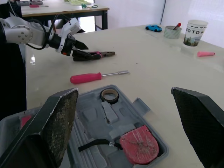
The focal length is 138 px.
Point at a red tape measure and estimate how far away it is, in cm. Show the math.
Pixel: (139, 143)
Edge pixels: (125, 154), (155, 138)
Size in pixels = √((155 − 125)² + (154 − 138)²) = 34 px
Actual size ≈ 5.8 cm
Depth = focal length × actual size ÷ size in pixels = 138 × 5.8 ÷ 34 = 23.5 cm
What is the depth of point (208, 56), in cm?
54.4
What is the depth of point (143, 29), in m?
0.823
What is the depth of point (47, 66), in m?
0.434
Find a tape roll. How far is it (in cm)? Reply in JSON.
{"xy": [109, 95], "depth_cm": 32.6}
